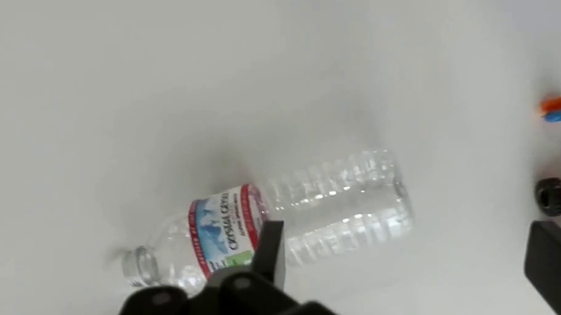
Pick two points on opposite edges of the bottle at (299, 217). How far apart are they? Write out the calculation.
Actual size ≈ 21.8 cm
Edge pixels: (123, 266), (405, 189)
Size in pixels = √((405 - 123)² + (266 - 189)²) = 292 px
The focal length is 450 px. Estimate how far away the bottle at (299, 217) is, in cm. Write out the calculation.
Depth = focal length · actual size / size in pixels = 450 · 21.8 / 292 = 33.6 cm
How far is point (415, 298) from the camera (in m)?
0.348
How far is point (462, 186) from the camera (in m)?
0.331
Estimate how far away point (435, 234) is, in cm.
33.9
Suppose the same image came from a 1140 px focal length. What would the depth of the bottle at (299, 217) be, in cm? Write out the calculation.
Depth = focal length · actual size / size in pixels = 1140 · 21.8 / 292 = 85.1 cm
